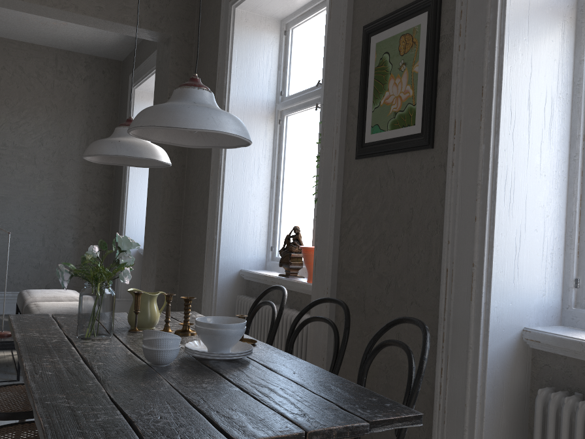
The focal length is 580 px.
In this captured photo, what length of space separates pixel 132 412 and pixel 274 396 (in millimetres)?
389

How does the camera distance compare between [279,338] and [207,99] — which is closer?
[207,99]

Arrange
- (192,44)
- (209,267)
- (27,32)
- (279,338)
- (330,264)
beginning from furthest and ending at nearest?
(27,32) > (192,44) > (209,267) > (279,338) > (330,264)

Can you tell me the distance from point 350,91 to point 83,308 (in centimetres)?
152

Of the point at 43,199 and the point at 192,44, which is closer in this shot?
the point at 192,44

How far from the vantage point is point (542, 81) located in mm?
2004

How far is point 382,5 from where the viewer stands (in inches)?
101

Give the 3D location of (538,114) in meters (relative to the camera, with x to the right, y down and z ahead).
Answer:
(0.87, -0.37, 2.00)

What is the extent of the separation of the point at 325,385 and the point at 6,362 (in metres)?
3.96

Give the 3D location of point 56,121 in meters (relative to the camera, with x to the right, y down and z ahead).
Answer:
(-2.92, -1.21, 7.31)

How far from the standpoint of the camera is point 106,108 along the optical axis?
24.9ft

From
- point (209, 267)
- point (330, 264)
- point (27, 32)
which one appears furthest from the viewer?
point (27, 32)

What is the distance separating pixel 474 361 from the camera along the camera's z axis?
1911 millimetres

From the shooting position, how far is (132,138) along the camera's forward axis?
2.52 metres

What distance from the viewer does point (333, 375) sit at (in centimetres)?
187

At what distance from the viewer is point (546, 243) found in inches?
79.6

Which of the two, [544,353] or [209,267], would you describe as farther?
[209,267]

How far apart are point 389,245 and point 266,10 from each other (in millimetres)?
2452

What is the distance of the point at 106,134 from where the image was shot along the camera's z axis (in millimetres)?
7580

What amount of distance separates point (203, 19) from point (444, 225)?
11.3 feet

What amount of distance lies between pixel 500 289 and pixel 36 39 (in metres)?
6.74

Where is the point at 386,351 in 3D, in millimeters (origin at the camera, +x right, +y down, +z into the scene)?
(387, 543, 2371)

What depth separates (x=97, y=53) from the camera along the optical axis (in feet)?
24.4
